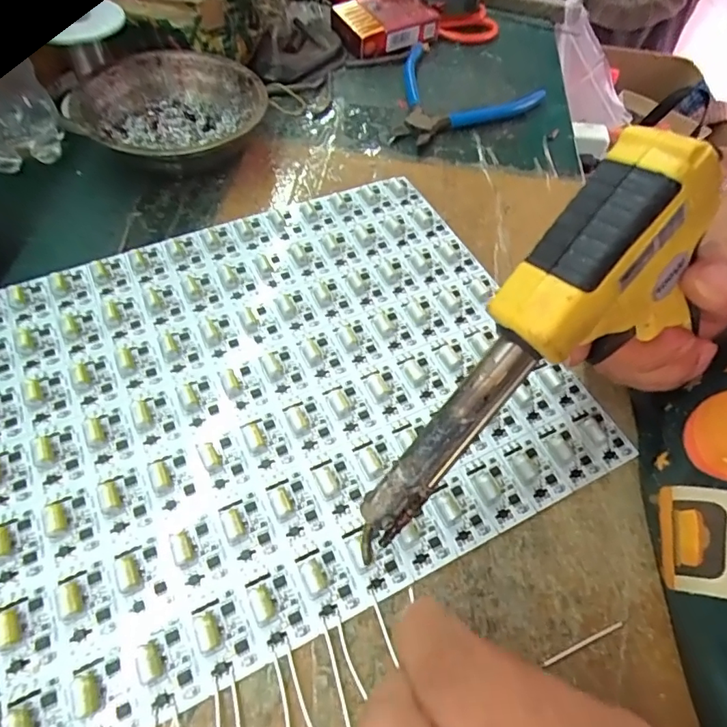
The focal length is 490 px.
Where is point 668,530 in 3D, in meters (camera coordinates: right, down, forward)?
(0.133, 0.073, 0.213)

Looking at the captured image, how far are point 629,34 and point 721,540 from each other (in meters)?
1.653

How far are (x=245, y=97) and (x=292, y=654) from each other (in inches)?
14.84

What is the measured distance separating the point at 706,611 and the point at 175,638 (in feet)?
0.685

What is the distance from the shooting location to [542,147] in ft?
1.340

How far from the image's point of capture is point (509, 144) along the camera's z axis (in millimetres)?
407

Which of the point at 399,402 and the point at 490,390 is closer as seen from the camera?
the point at 490,390

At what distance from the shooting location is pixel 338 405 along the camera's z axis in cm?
24.7

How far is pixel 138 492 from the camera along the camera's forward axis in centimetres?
22.5

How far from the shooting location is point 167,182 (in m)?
0.348

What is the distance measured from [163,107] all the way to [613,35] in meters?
1.484

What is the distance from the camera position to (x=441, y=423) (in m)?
0.176

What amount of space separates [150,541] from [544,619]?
17.4 cm

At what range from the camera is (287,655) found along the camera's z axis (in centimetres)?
19.5

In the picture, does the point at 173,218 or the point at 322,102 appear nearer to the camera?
the point at 173,218

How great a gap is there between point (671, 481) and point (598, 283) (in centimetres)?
12.0

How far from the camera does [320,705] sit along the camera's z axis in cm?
18.8

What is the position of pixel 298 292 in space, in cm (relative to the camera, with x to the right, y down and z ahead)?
(-4.0, -4.4, 29.7)

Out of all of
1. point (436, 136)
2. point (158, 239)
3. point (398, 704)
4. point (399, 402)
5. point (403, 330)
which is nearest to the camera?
point (398, 704)

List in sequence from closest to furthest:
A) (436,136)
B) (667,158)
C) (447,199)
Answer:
1. (667,158)
2. (447,199)
3. (436,136)

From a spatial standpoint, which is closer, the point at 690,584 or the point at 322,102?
the point at 690,584

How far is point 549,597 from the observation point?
214 mm

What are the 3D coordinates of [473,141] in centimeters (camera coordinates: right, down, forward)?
(9.2, -18.5, 40.6)
